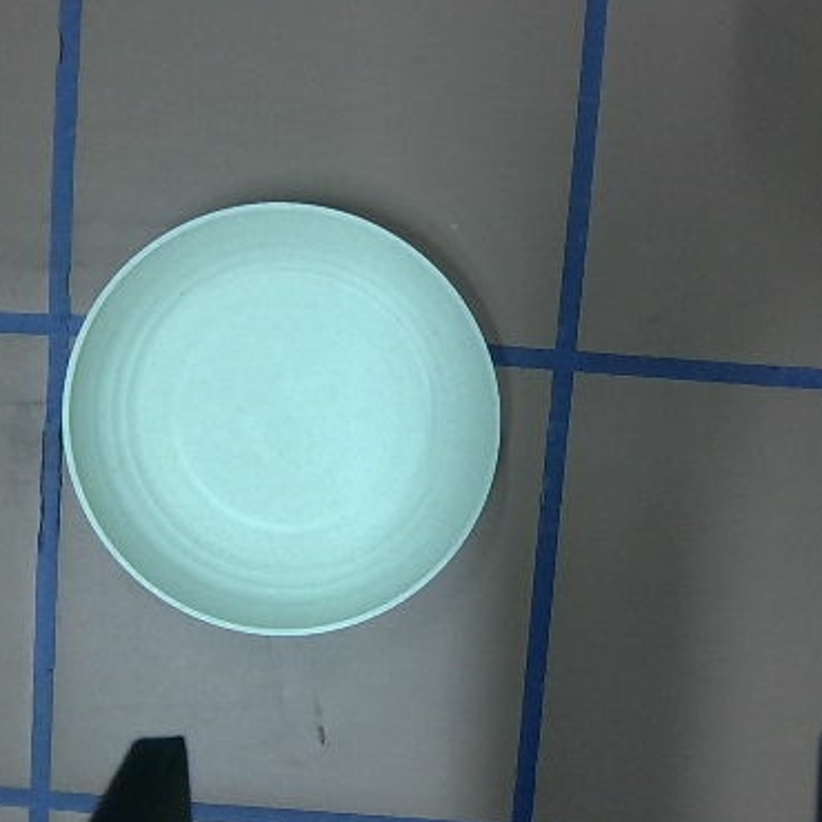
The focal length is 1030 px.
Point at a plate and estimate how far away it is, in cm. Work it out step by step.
Pixel: (281, 418)
Opposite edges: (63, 418), (498, 418)
Size in pixels = 498 - 63 = 435 px
Real size ≈ 19.9 cm
Depth = focal length × real size / size in pixels = 1030 × 19.9 / 435 = 47.1 cm
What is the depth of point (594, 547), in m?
0.502
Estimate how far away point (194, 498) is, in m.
0.495
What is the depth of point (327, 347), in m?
0.489
